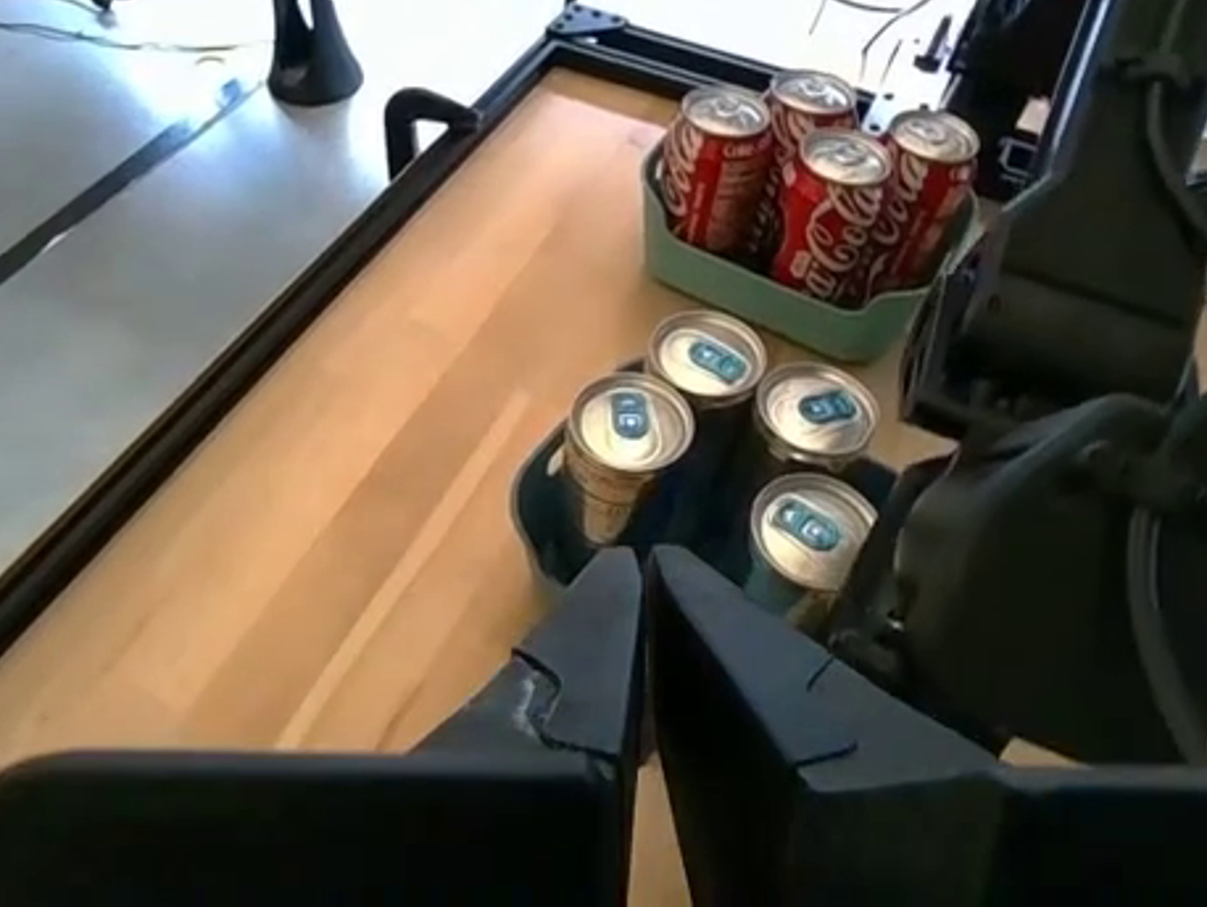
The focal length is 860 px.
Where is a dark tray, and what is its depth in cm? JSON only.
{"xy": [541, 512], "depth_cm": 41.3}
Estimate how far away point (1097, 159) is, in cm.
26.5
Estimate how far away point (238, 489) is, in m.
0.49
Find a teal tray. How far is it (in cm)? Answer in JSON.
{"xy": [844, 336], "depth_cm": 55.2}
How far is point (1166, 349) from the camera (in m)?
0.24
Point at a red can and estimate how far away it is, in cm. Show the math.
Position in the image: (718, 154)
Edge pixels: (691, 242), (734, 90)
Span in pixels = √((734 - 691)² + (242 - 90)²) = 158 px
Physical span ≈ 9.7 cm
Distance = focal length · physical span / span in pixels = 860 · 9.7 / 158 = 52.8 cm
